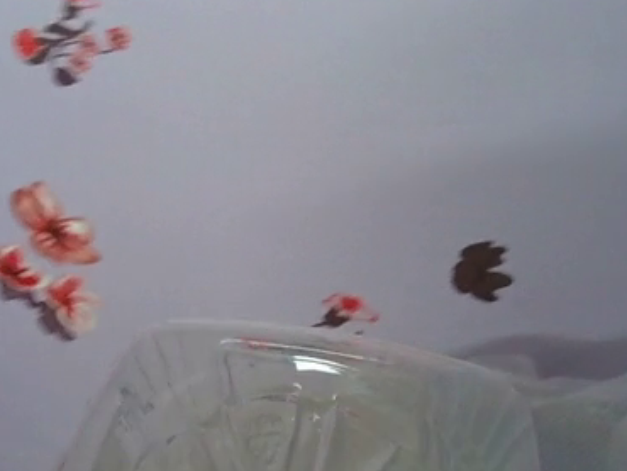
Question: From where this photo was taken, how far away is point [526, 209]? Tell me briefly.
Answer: Roughly 34.8 centimetres.

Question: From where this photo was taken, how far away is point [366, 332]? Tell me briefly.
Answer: Roughly 42.5 centimetres.

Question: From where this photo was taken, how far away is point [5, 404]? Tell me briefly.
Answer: Roughly 59.3 centimetres.

